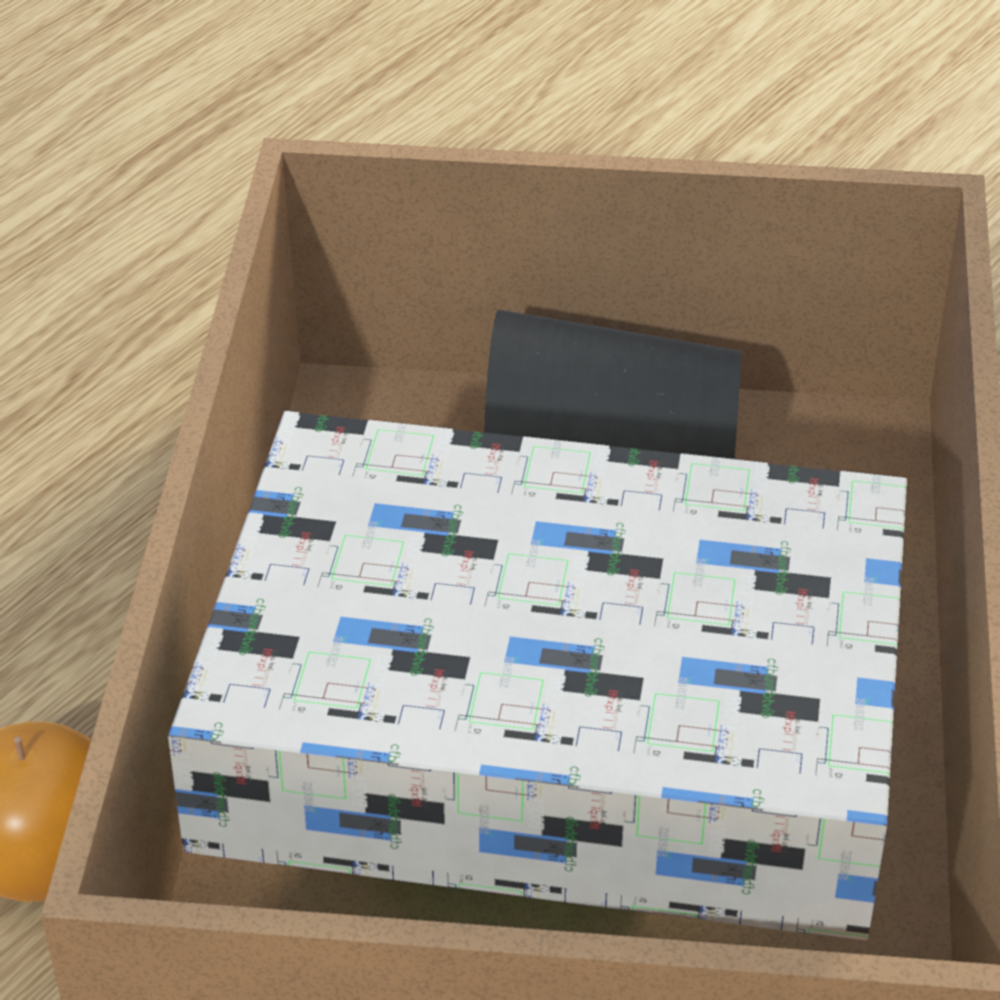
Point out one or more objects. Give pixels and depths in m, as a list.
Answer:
- cup (610,387): 0.980 m

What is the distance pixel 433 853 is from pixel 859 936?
0.449 ft

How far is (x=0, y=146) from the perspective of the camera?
1.218 m

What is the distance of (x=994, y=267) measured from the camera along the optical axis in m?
1.142

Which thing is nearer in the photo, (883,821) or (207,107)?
(883,821)

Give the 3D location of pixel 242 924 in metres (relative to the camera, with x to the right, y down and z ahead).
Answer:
(-0.078, 0.128, 0.732)

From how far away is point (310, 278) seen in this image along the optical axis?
41.65 inches

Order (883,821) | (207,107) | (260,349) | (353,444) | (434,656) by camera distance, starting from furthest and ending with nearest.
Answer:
(207,107) > (260,349) > (353,444) > (434,656) > (883,821)

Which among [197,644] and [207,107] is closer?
[197,644]

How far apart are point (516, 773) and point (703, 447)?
0.278 m

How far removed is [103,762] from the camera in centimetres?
77.8

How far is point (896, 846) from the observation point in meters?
0.896

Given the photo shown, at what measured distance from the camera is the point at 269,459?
848 millimetres

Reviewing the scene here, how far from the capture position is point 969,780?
0.841m

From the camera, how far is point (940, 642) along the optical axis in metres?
0.964

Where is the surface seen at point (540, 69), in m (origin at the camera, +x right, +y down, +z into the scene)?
(0.021, -0.224, 1.262)

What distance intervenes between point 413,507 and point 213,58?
20.29 inches

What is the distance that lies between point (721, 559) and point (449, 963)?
170 mm
